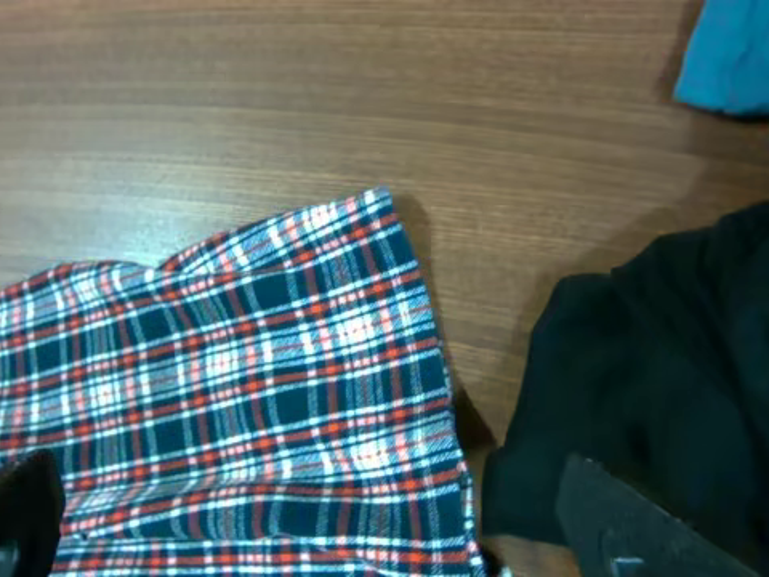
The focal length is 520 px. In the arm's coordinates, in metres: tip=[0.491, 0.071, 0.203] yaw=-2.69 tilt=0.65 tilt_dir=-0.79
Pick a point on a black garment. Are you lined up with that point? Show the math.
Black garment: at (683, 375)
Going straight down, the gripper lands at: (408, 414)
Error right in the image ≈ 0.110 m
Error up in the image ≈ 0.020 m
Image right, in the arm's axes = (cos(yaw), sin(yaw)) = (cos(-2.69), sin(-2.69)) = (-0.900, -0.436)
Image up, in the arm's axes = (-sin(yaw), cos(yaw)) = (0.436, -0.900)
Move = error right × image right + error up × image up = 0.110 × (-0.900, -0.436) + 0.020 × (0.436, -0.900) = (-0.090, -0.066) m
Goal = tip + move = (0.491, 0.071) + (-0.090, -0.066) = (0.401, 0.005) m
Length of the move = √((-0.090)² + (-0.066)²) = 0.112 m
Lined up (within 0.02 m)? 0.112 ≥ 0.02, so no
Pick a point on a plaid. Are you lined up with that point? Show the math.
Plaid: at (223, 379)
Going straight down, the gripper lands at: (408, 414)
Error right in the image ≈ -0.116 m
Error up in the image ≈ 0.018 m
Image right, in the arm's axes = (cos(yaw), sin(yaw)) = (cos(-2.69), sin(-2.69)) = (-0.900, -0.436)
Image up, in the arm's axes = (-sin(yaw), cos(yaw)) = (0.436, -0.900)
Move = error right × image right + error up × image up = -0.116 × (-0.900, -0.436) + 0.018 × (0.436, -0.900) = (0.112, 0.034) m
Goal = tip + move = (0.491, 0.071) + (0.112, 0.034) = (0.603, 0.105) m
Length of the move = √(0.112² + 0.034²) = 0.117 m
Lined up (within 0.02 m)? 0.117 ≥ 0.02, so no
